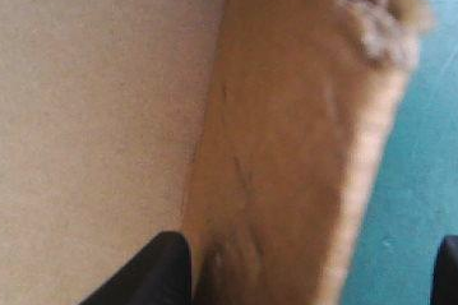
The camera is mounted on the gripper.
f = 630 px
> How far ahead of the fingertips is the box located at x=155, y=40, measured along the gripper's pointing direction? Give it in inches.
Roughly 2.1 inches
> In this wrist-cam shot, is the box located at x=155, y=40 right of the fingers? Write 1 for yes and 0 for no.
0
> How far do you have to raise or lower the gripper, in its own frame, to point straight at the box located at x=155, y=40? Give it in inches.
Up: 1.3 inches
